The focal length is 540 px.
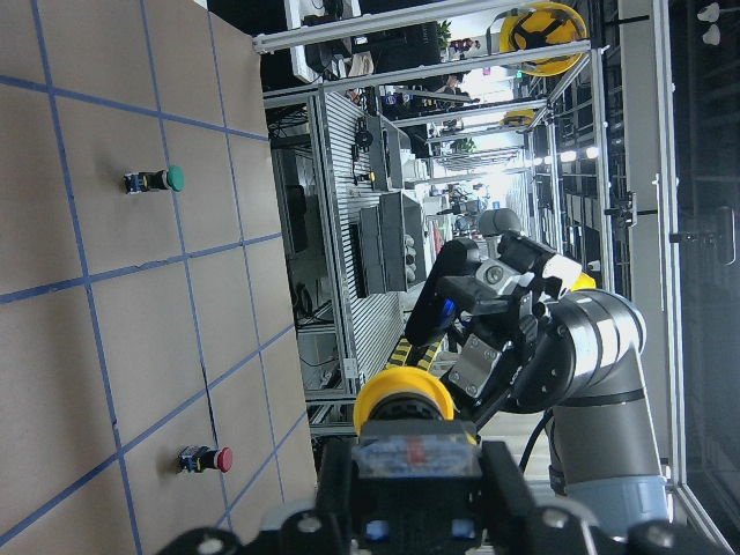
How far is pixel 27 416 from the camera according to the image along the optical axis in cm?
59.2

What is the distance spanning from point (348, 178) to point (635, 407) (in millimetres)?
1877

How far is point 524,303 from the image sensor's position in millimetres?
257

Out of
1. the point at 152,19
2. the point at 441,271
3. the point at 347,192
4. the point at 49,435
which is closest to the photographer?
the point at 441,271

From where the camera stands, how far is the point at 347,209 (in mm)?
2135

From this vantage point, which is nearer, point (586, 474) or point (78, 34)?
point (586, 474)

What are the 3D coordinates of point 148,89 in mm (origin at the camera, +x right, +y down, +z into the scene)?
(-363, -308, 866)

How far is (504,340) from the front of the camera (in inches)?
10.73

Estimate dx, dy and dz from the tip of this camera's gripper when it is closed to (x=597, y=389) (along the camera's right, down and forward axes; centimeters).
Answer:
(15.9, 2.6, 25.0)

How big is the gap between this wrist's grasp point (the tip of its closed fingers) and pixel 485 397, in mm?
134

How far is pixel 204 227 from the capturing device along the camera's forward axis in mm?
1004

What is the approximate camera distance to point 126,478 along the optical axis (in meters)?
0.741

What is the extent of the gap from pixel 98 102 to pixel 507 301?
71.7 centimetres

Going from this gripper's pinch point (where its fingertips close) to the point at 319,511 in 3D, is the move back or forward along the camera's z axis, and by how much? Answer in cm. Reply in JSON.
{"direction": "back", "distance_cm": 4.3}

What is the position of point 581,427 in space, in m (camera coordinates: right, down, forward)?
(0.162, 0.115, 0.417)

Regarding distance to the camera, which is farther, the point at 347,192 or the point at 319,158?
the point at 347,192

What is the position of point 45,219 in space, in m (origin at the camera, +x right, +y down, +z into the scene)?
(-0.392, -0.073, 0.641)

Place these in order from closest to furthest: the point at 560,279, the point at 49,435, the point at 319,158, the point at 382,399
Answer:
1. the point at 382,399
2. the point at 560,279
3. the point at 49,435
4. the point at 319,158

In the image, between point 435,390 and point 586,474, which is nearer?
point 435,390

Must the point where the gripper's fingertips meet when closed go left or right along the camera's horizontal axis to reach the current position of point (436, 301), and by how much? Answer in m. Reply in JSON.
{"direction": "right", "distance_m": 0.031}

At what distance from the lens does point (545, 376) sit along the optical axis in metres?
0.311

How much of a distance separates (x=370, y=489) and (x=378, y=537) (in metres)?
0.013

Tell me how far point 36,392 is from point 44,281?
0.129 metres

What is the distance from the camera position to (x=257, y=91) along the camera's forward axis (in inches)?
51.45

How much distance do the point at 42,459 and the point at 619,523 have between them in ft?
1.963

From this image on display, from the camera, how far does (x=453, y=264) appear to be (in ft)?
1.212

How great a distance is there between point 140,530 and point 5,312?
376 millimetres
